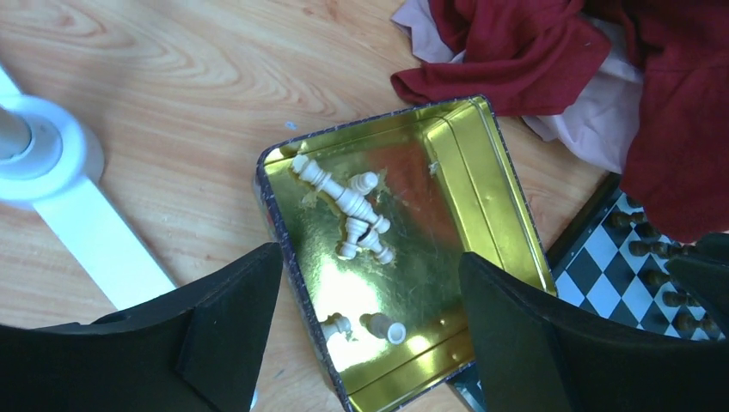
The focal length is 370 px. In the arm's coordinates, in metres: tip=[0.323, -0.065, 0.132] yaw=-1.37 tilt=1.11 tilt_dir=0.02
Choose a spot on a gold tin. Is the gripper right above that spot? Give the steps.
Gold tin: pixel (446, 195)
Spot straight below the gripper: (311, 267)
Gap right in the picture ~ 0.107 m
Gap up in the picture ~ 0.062 m
Picture right, in the arm's axes = (cos(yaw), sin(yaw)) = (cos(-1.37), sin(-1.37)) = (0.199, -0.980)
Picture up, in the arm's axes = (-sin(yaw), cos(yaw)) = (0.980, 0.199)
Move = gap right * picture right + gap up * picture up = 0.107 * (0.199, -0.980) + 0.062 * (0.980, 0.199) = (0.082, -0.093) m
Target = tip + move = (0.323, -0.065) + (0.082, -0.093) = (0.405, -0.158) m
Distance to move = sqrt(0.082**2 + (-0.093)**2) = 0.124 m
Lined up (within 0.02 m)? 0.124 >= 0.02, so no
